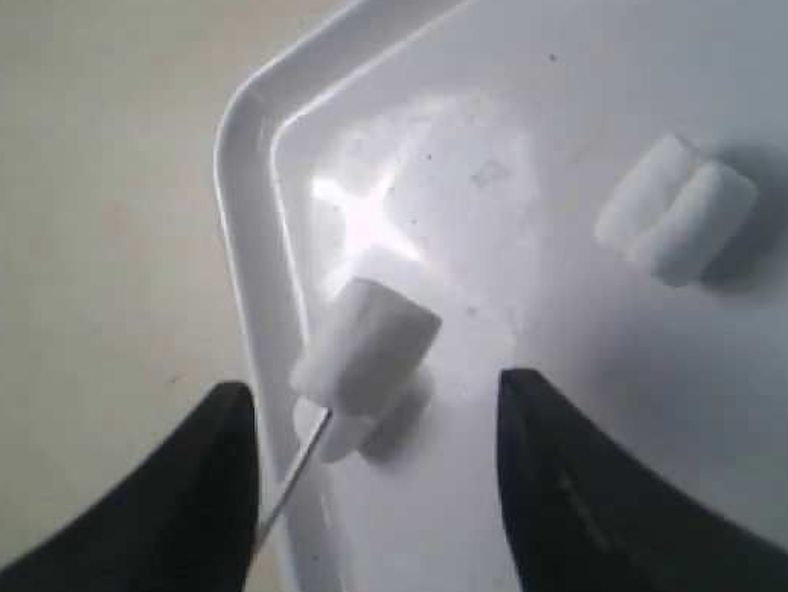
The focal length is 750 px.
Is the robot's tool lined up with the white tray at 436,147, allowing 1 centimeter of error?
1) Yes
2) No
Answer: 2
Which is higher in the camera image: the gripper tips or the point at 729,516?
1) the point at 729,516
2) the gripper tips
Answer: 2
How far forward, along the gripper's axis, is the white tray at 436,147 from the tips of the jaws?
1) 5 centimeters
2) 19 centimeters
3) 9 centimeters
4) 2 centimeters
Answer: 3
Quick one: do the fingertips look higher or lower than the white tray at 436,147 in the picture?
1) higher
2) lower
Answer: 2
